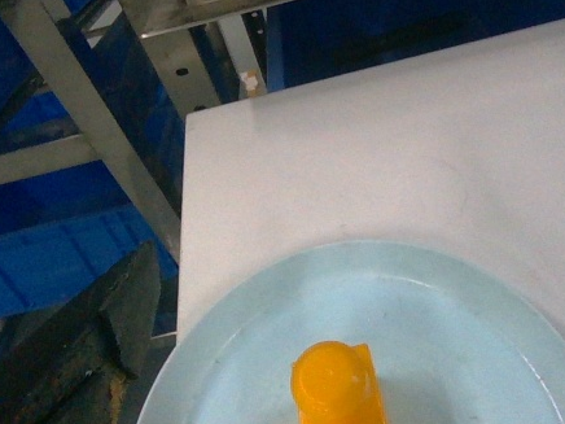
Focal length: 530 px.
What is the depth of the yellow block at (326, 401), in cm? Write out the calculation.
True span ≈ 2.9 cm
Edge pixels: (297, 408), (380, 391)
Apparent span = √((380 - 297)² + (408 - 391)²) = 85 px
Depth = focal length · true span / apparent span = 530 · 2.9 / 85 = 18.1 cm
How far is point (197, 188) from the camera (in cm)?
33.0
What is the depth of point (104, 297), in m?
0.082
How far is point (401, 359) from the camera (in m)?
0.228
